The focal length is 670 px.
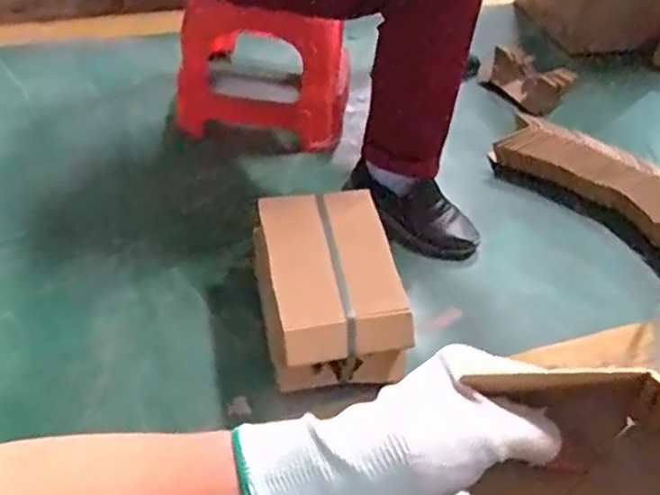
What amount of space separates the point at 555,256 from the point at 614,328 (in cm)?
15.5

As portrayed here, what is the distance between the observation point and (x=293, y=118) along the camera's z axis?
3.938 feet

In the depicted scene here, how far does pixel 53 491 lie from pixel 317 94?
100.7 centimetres

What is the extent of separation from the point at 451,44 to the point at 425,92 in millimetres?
81

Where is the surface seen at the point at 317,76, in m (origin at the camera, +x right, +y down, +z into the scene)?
(-0.022, -0.302, 1.180)

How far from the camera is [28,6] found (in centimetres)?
148.1

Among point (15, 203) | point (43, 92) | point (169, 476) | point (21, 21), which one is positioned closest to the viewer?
point (169, 476)

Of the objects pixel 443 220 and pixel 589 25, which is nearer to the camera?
pixel 443 220

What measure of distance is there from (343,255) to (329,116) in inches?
16.51

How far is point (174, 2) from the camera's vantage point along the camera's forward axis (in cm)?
155.0

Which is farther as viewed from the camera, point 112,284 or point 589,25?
point 589,25

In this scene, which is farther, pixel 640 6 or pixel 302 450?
pixel 640 6

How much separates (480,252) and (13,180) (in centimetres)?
77.4

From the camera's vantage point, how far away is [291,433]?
0.297m

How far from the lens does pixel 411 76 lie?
1.002 m

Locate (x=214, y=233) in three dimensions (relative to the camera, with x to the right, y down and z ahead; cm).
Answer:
(-18.4, -2.2, 106.9)

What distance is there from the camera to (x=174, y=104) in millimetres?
1250

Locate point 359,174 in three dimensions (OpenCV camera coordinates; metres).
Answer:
(0.048, -0.119, 1.087)

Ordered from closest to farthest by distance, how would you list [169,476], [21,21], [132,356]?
[169,476] < [132,356] < [21,21]

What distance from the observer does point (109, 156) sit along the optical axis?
116.5 centimetres

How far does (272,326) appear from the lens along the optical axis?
79.7cm

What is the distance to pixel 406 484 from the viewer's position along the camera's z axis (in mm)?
281

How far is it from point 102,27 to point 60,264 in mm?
763
